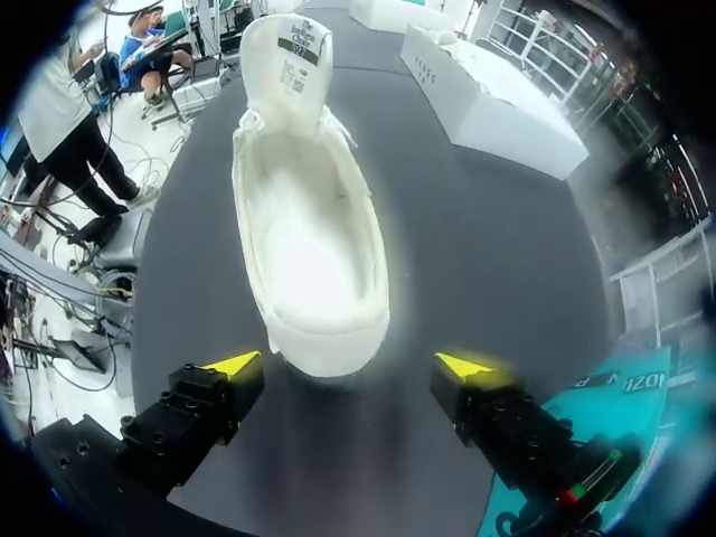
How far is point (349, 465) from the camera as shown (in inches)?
5.93

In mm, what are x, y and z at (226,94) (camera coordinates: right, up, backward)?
(-218, 308, -286)

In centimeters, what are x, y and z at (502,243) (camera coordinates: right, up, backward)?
(17.7, 3.1, -23.3)

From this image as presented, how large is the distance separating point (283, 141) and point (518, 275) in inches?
10.54

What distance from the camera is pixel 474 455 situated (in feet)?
0.52

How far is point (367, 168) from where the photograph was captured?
24.4 cm

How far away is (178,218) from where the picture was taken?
205 millimetres

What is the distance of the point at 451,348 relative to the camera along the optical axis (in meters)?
0.19

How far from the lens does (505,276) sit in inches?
8.62

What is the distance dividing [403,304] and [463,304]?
6.2 centimetres

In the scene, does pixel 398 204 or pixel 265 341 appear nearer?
pixel 265 341

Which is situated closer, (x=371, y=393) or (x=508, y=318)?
(x=371, y=393)

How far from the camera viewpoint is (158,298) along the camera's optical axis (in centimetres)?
17.7

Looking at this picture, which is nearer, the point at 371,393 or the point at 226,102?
the point at 371,393

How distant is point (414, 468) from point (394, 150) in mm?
342

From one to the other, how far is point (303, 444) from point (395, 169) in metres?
0.29

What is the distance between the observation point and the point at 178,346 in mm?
166
